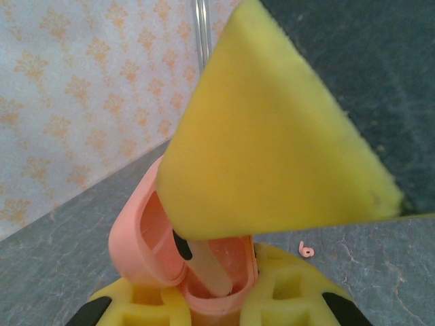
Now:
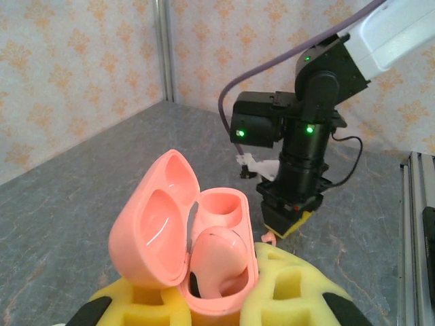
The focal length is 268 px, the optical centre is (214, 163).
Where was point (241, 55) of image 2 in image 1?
hidden
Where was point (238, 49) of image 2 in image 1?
hidden
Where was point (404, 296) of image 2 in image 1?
out of view
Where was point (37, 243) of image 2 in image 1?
[95, 260]
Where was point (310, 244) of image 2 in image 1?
[363, 271]
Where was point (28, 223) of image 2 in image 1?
[87, 240]
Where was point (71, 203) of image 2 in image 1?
hidden
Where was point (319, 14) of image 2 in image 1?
hidden
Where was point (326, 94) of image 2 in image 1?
moved
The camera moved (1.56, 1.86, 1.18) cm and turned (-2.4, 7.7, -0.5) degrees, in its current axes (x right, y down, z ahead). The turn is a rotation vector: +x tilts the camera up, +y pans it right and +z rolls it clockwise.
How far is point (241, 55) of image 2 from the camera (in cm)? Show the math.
Match in image 1: hidden, so can't triangulate
Estimated depth: about 74.4 cm
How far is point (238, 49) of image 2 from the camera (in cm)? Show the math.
Match in image 1: hidden, so can't triangulate
Estimated depth: about 73.9 cm
